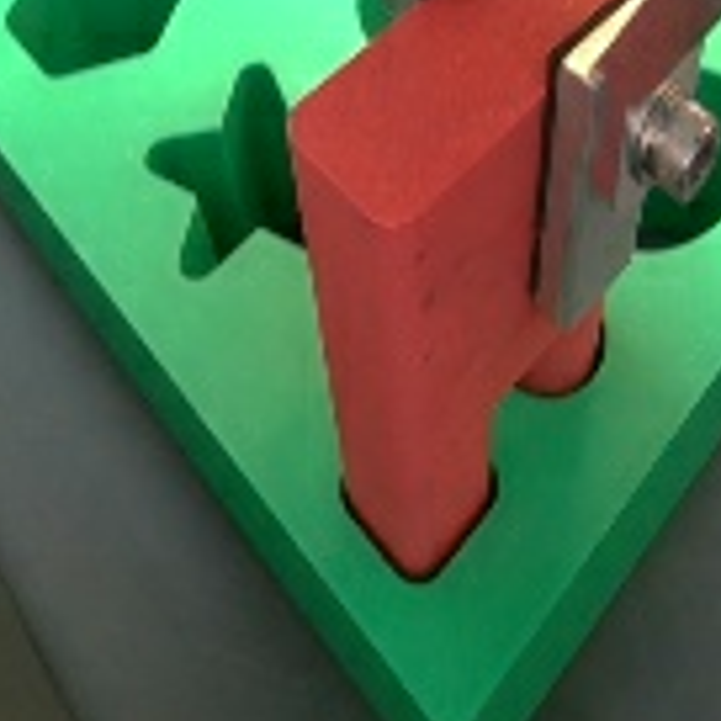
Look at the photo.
Estimate how far the green board at (479, 713) lies from the surface at (474, 246) in the physical scene.
2.6 inches
depth of the green board at (479, 713)
5.8 inches
Do you think the surface at (283, 368) or the surface at (474, 246) is closer to the camera?
the surface at (474, 246)
Is the distance from the camera to the surface at (71, 713) smaller than the distance from the camera to the surface at (113, 400)?
yes
Quick one: the surface at (71, 209) nearer the lens than the surface at (538, 697)?
no
